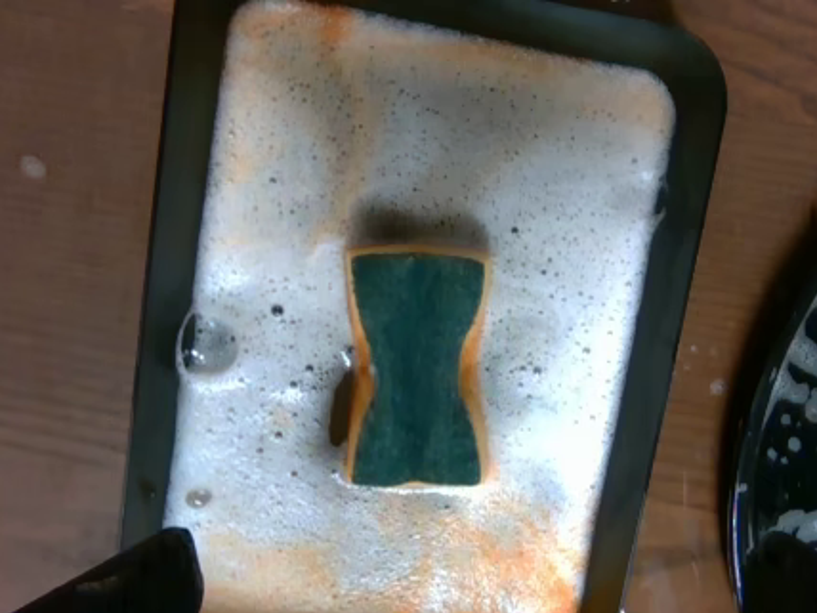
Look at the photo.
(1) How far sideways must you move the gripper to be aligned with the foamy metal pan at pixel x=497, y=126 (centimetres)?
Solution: It's 0.9 cm right.
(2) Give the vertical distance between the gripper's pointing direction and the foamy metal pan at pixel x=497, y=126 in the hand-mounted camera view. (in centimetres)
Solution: Go 4.2 cm up.
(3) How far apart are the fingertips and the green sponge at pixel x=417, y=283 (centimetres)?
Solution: My estimate: 14.1 cm.
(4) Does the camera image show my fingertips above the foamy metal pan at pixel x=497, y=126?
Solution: No.
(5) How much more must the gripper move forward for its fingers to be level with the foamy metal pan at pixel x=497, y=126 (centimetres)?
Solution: About 18.5 cm, forward only.
